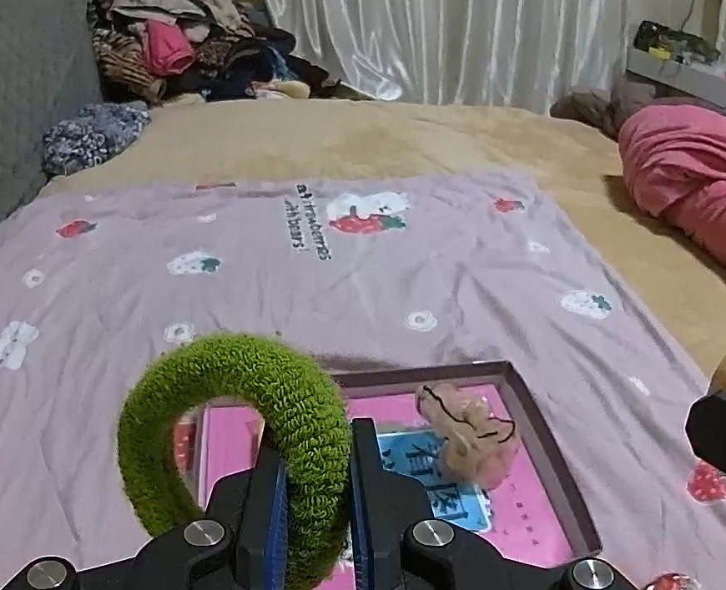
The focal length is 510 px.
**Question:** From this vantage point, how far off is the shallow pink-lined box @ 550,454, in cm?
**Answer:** Close to 42.4 cm.

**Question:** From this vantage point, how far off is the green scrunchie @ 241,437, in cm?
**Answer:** Close to 44.3 cm.

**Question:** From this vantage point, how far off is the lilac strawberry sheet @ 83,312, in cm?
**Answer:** Close to 56.0 cm.

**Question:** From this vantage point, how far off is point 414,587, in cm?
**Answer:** Close to 7.2 cm.

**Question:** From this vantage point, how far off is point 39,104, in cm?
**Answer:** Close to 100.7 cm.

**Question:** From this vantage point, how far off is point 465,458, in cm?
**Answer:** Close to 39.8 cm.

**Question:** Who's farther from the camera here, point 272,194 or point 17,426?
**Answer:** Point 272,194 is the more distant one.

